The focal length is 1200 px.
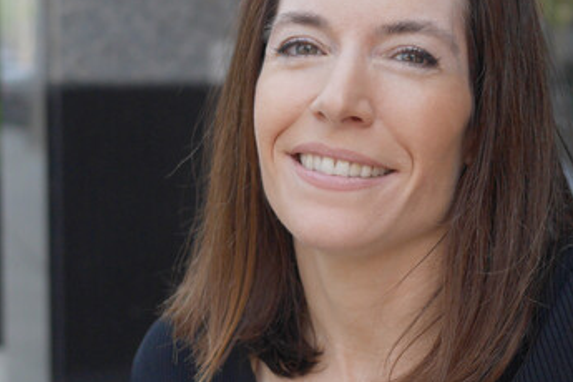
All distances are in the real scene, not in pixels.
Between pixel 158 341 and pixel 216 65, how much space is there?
1.83 meters

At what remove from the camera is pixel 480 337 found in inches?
59.7

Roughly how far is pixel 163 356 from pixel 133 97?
177 cm

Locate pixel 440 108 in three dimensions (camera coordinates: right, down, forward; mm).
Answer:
(195, -104, 1524)

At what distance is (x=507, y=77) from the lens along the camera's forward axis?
60.6 inches

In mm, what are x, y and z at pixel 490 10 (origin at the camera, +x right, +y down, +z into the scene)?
(260, -229, 1534)

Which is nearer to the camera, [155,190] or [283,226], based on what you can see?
[283,226]

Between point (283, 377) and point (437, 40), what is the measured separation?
0.55 meters

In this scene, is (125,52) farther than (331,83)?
Yes

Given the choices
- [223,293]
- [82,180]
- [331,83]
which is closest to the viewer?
[331,83]

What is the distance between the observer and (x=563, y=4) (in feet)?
47.5

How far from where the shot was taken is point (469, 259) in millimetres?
1583

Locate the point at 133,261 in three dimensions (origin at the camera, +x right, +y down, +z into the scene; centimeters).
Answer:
(-45, 21, 350)

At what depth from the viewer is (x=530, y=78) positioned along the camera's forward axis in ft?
5.14

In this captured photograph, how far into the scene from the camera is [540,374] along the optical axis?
146 centimetres

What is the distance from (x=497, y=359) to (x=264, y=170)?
419 millimetres

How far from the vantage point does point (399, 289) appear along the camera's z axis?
5.36 ft

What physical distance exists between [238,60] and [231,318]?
1.26ft

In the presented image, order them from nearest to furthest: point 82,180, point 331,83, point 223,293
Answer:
1. point 331,83
2. point 223,293
3. point 82,180

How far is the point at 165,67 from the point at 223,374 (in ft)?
6.34

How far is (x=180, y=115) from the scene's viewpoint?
3.54 metres

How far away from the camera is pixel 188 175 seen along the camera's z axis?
140 inches

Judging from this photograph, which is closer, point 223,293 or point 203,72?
point 223,293
